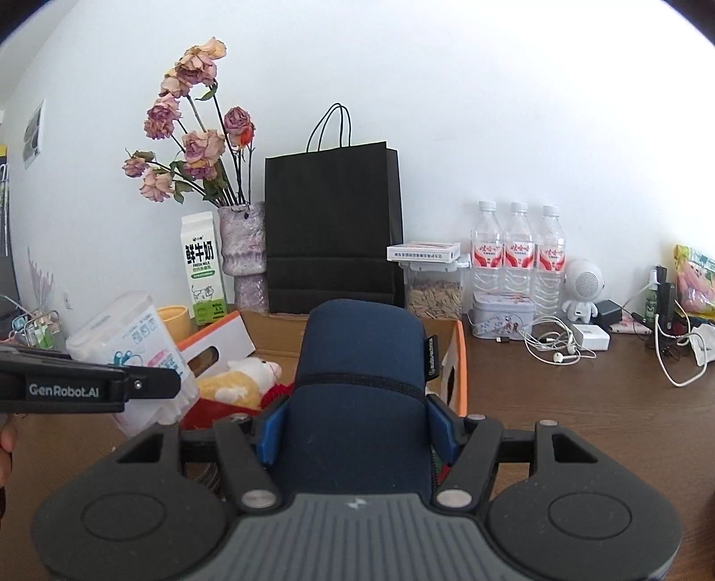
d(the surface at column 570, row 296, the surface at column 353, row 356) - 0.580 m
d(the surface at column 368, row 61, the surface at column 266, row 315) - 0.558 m
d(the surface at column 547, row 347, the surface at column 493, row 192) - 0.306 m
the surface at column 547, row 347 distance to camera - 0.462 m
